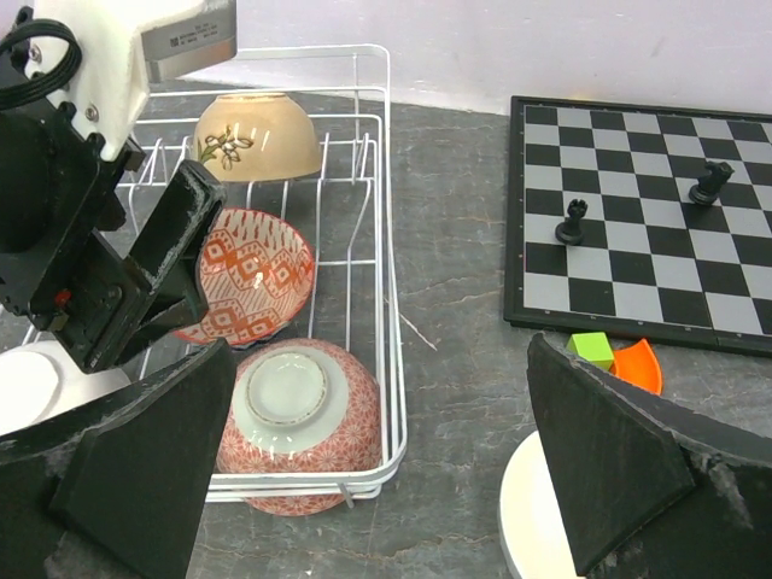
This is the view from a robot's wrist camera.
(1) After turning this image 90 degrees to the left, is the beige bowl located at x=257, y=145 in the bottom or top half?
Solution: bottom
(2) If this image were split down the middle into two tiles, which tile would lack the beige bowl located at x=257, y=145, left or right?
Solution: right
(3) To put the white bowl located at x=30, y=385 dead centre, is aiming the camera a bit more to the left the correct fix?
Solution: yes
